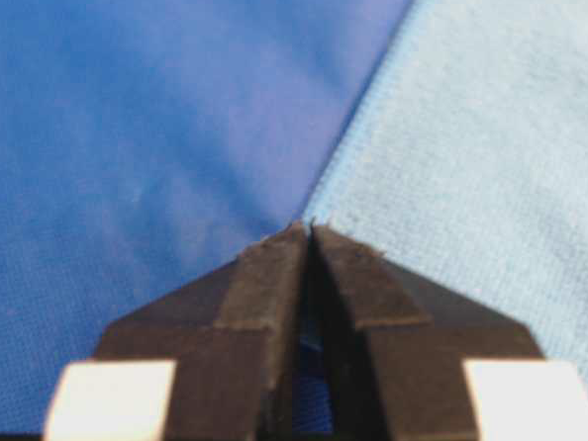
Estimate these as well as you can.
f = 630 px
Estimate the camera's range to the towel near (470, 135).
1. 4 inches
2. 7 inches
2.
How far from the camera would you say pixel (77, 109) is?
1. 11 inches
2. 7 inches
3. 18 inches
2.
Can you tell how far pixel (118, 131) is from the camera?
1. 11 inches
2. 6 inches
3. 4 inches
2.
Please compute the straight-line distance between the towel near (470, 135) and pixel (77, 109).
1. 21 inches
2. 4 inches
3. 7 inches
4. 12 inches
2.
